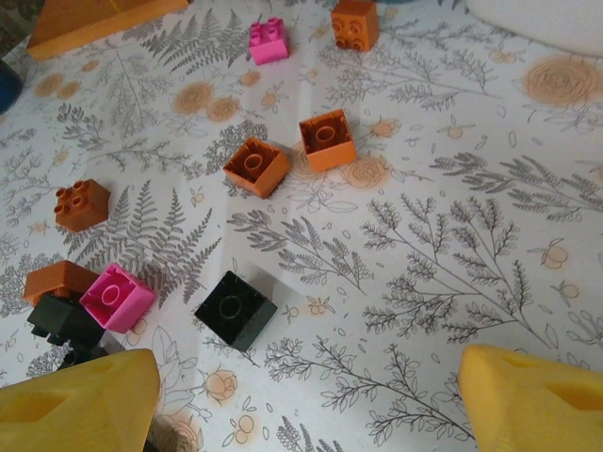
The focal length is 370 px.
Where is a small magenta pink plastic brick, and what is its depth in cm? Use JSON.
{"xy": [118, 298], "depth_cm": 22.7}
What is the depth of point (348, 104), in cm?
28.4
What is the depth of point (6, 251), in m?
0.308
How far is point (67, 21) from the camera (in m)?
0.450
